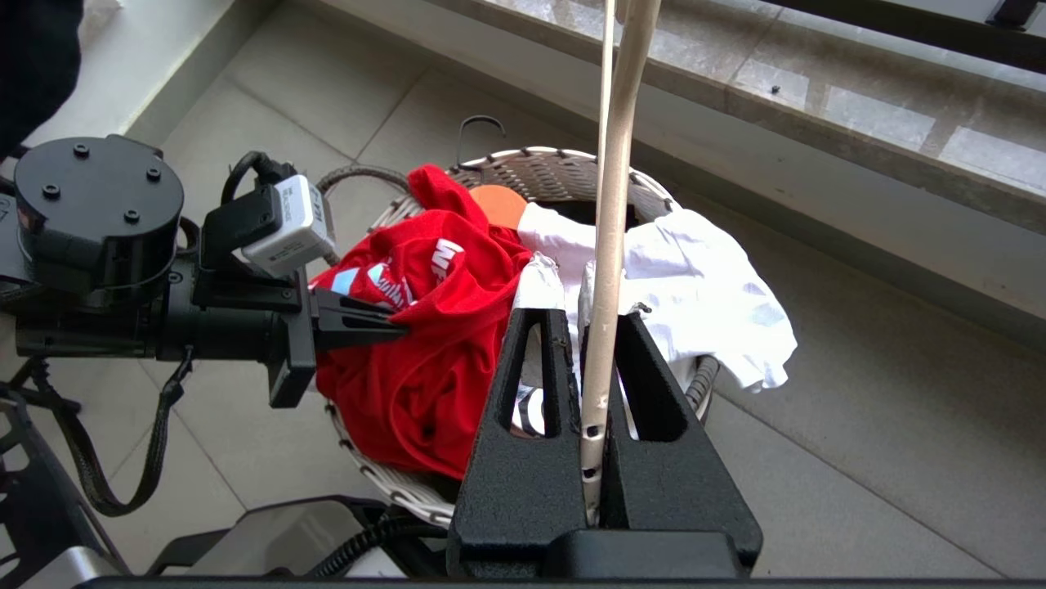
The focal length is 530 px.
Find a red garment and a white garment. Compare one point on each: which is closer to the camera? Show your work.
Red garment: at (404, 385), depth ≈ 40.5 cm
White garment: at (717, 316), depth ≈ 36.8 cm
Comparison: 36.8 < 40.5
Closer: white garment
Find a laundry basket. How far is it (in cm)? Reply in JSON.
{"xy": [550, 174], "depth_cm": 51.5}
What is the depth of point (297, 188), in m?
0.271
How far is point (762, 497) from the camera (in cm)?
63.8
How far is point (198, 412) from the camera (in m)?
0.985
